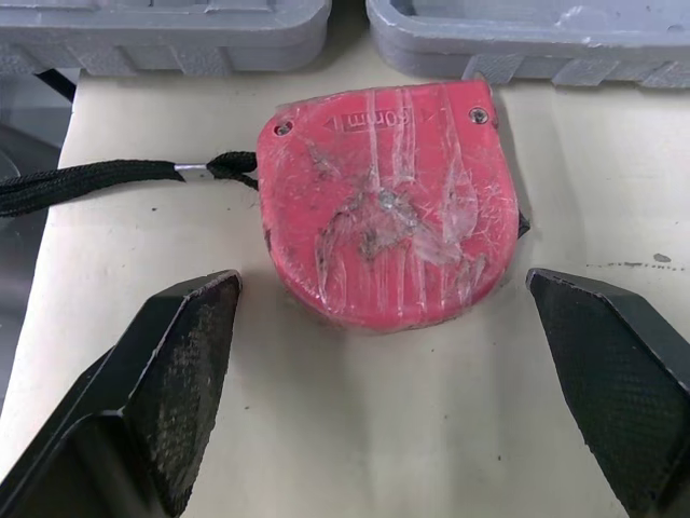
the black strap at (97,181) depth from viewpoint: 11 cm.
the black strap at (97,181)–the red tape measure at (389,200) distance: 7 cm.
sensor-to-red tape measure at (389,200) distance: 9 cm.
